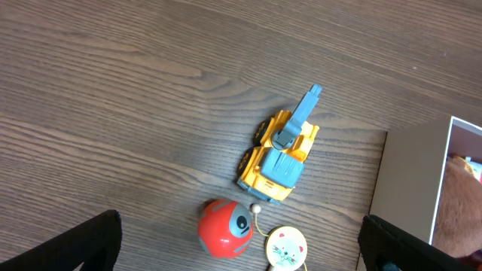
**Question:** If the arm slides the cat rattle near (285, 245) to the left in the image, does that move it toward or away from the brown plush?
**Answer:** away from

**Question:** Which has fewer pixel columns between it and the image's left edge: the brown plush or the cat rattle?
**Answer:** the cat rattle

